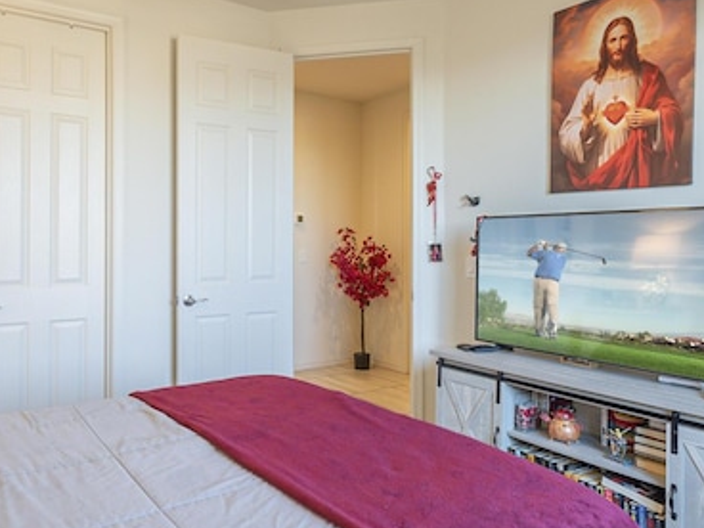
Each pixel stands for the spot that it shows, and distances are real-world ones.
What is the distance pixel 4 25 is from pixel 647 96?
2998 mm

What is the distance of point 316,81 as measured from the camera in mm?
5106

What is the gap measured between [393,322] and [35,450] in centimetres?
443

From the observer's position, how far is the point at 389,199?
5586mm

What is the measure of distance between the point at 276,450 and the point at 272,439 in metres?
0.08

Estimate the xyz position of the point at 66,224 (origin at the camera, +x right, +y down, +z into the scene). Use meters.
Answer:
(-1.51, -0.21, 2.81)

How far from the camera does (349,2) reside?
11.4 feet

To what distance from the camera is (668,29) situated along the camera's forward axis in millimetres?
2548

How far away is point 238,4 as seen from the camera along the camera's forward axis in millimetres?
3399

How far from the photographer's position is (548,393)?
2.54 metres

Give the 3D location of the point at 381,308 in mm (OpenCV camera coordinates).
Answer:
(261, 443, 5708)

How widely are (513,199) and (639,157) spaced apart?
628 millimetres

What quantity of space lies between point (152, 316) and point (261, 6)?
2004 millimetres

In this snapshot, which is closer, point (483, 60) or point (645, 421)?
point (645, 421)

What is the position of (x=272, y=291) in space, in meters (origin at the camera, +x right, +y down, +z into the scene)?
(-0.49, 0.17, 3.41)

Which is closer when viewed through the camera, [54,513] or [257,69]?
[54,513]

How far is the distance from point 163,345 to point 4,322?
84 centimetres

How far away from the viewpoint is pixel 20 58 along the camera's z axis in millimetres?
2658

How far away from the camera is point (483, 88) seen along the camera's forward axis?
10.7ft

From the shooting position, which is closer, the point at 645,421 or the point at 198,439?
the point at 198,439

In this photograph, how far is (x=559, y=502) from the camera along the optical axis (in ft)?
4.03

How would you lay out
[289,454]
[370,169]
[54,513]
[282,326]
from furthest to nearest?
[370,169]
[282,326]
[289,454]
[54,513]

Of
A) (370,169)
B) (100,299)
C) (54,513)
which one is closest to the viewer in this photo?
(54,513)
